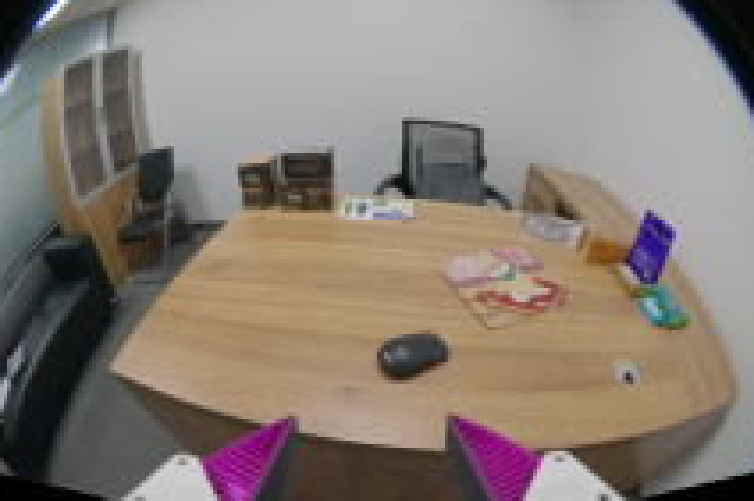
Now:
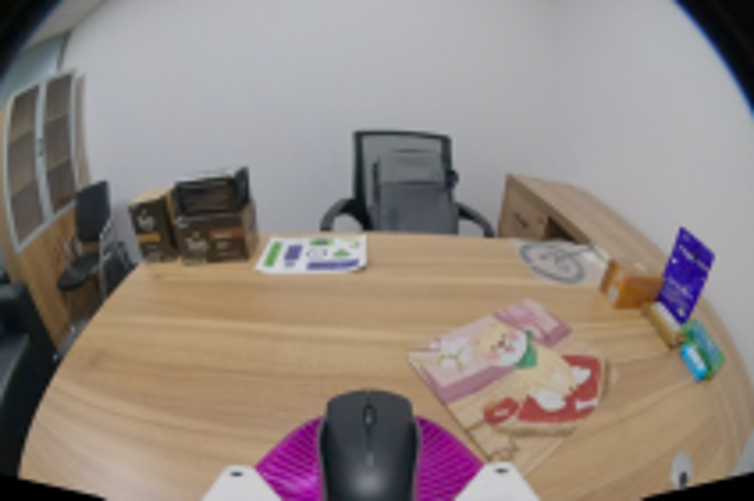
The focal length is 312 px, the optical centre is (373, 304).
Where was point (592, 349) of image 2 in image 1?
[557, 280]
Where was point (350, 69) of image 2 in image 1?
[399, 65]
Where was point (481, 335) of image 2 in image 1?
[480, 260]
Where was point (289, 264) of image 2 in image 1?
[360, 214]
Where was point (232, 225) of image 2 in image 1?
[322, 186]
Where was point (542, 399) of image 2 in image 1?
[514, 296]
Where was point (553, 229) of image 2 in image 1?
[559, 209]
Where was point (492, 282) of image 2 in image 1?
[494, 235]
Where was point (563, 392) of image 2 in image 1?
[529, 296]
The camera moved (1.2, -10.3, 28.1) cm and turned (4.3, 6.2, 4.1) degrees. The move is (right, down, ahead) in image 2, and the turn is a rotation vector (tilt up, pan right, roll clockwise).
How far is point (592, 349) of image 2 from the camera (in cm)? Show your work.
In image 1: (557, 280)
Lens distortion: too large to triangulate
Depth ≈ 38.2 cm
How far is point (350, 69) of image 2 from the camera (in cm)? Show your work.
In image 1: (399, 65)
Lens distortion: too large to triangulate
Depth ≈ 123.5 cm
